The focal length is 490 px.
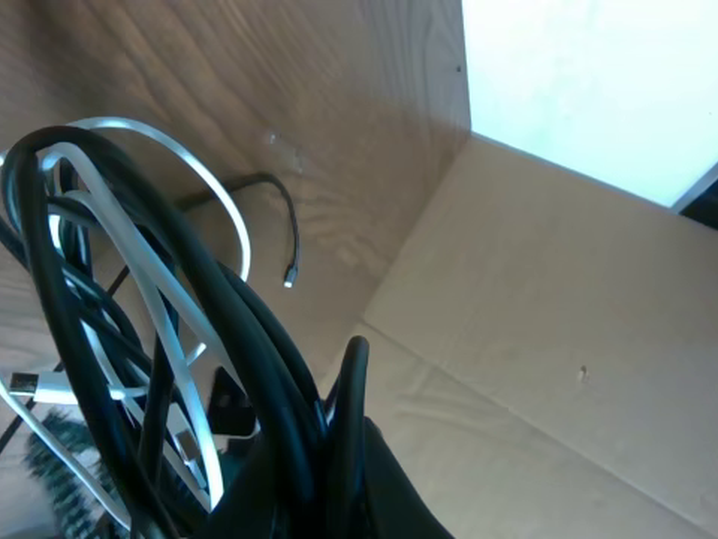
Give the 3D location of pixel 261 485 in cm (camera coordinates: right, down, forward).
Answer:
(-1.4, 3.0, 6.6)

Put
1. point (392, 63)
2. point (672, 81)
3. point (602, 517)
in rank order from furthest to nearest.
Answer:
point (602, 517)
point (672, 81)
point (392, 63)

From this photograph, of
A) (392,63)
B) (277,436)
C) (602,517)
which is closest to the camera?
(277,436)

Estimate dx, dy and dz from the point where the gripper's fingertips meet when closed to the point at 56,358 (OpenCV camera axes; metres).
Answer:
(-0.205, 0.029, 0.229)

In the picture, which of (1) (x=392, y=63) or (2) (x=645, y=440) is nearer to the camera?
(1) (x=392, y=63)

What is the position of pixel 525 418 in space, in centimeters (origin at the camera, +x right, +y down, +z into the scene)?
(27.6, 24.9, 83.2)

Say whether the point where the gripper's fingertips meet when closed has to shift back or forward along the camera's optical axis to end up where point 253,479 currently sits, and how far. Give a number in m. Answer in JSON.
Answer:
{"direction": "back", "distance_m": 0.028}

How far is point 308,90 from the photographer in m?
0.432

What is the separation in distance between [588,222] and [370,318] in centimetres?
41.7

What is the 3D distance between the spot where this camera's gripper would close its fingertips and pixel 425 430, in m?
0.826

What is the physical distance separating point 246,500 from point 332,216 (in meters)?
0.552

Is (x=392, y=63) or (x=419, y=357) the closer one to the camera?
(x=392, y=63)

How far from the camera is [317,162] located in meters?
0.510

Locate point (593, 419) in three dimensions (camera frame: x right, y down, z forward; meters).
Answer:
(0.372, 0.241, 0.805)

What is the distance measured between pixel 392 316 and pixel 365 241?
222mm

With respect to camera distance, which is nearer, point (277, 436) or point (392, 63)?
point (277, 436)

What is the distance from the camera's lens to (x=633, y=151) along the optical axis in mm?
763

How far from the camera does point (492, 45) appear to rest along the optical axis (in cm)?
68.9

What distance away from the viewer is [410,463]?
34.18 inches

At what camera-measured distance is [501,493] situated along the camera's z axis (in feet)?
2.701

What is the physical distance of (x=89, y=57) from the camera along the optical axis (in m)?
0.246

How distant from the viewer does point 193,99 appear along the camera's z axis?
0.322 meters

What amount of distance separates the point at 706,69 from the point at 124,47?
0.603 meters

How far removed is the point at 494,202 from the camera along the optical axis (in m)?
0.910

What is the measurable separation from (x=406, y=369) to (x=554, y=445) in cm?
26.8

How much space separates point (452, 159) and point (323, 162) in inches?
18.76

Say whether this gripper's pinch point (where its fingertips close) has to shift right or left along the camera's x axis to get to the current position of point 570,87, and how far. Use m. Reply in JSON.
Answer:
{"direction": "right", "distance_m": 0.300}
